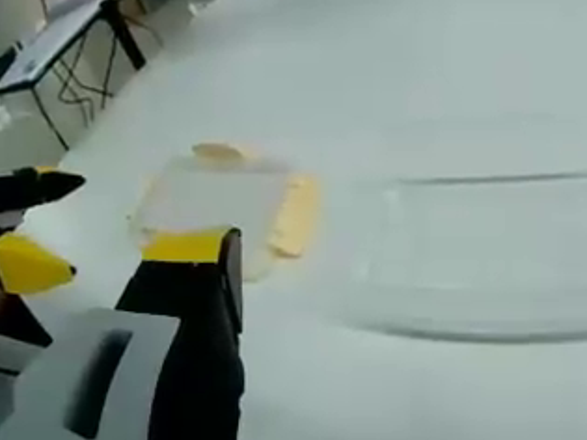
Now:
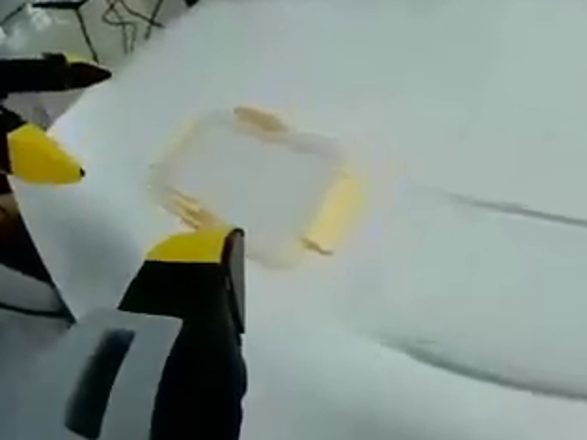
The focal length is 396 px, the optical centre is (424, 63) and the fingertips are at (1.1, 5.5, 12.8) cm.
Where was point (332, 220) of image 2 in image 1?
[296, 227]
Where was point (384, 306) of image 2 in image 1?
[361, 293]
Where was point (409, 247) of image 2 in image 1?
[371, 235]
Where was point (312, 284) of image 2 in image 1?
[286, 287]
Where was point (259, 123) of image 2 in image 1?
[218, 156]
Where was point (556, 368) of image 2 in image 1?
[549, 315]
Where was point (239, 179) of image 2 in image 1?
[207, 207]
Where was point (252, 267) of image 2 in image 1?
[244, 270]
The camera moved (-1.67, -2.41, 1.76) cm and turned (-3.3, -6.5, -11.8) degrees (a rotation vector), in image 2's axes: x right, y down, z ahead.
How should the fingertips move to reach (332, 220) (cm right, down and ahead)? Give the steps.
Same point in image 1: (296, 227)
Lens distortion: significant, but it mostly cancels in the depth
With the camera's turn undone = (296, 227) rotated by (3.3, 6.5, 11.8) degrees = (319, 173)
Disparity in y = 173 - 220 = -47 px
Pixels from centre = 173 - 63 = 110 px
Depth = (focal length × move down - pixels from centre × move ahead) / disparity = (396 × (-2.41) - 110 × 1.76) / (-47) = (-954.36 - 193.6) / (-47) = -1147.96 / (-47) = 24.4 cm
Right of the camera ≈ -6.2 cm
Down from the camera ≈ 10.5 cm
Offset = (right, down, depth) - fingertips = (-6.2, 10.5, 24.4) - (1.1, 5.5, 12.8) = (-7.3, 5.0, 11.6) cm
Between the fingers? no
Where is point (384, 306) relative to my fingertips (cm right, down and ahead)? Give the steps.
Same point in image 1: (361, 293)
Lens distortion: too large to triangulate
Estimated depth ≈ 19.5 cm
Right of the camera ≈ -2.3 cm
Down from the camera ≈ 13.9 cm
Offset = (right, down, depth) - fingertips = (-2.3, 13.9, 19.5) - (1.1, 5.5, 12.8) = (-3.4, 8.4, 6.7) cm
Between the fingers? no
